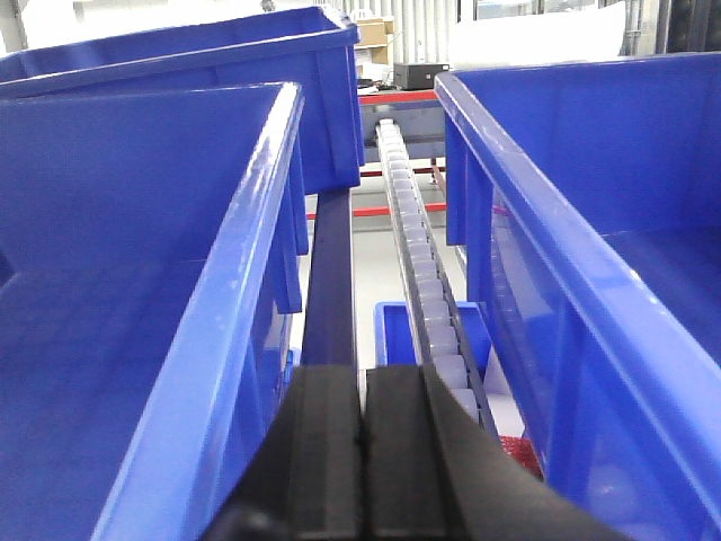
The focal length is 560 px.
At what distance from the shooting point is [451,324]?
47.3 centimetres

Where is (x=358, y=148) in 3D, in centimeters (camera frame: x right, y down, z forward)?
(-0.1, -12.1, 65.4)

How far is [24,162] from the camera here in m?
0.512

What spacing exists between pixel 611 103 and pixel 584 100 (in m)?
0.024

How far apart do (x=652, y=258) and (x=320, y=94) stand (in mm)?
360

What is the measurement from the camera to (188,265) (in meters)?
0.548

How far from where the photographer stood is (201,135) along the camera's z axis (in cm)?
50.5

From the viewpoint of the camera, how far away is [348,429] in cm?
8.7

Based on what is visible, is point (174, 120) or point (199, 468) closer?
point (199, 468)

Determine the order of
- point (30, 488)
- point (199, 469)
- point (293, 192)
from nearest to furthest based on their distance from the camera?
1. point (199, 469)
2. point (30, 488)
3. point (293, 192)

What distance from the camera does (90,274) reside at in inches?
21.56

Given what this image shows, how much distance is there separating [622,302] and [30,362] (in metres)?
0.433

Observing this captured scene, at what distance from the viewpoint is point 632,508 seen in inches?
6.70

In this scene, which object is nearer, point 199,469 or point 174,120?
point 199,469

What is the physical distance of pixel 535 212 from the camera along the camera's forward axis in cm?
22.8

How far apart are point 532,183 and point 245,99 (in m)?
0.314

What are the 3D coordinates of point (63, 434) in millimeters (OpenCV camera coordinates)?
(-190, 118, 362)

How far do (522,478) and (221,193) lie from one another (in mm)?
487

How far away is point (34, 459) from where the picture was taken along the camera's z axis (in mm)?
346

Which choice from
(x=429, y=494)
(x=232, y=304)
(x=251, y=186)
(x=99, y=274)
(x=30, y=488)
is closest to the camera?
(x=429, y=494)

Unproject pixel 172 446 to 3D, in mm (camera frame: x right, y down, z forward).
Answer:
(-41, 43, 123)

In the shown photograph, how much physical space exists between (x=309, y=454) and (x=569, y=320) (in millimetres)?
161

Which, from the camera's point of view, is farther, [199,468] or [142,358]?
[142,358]
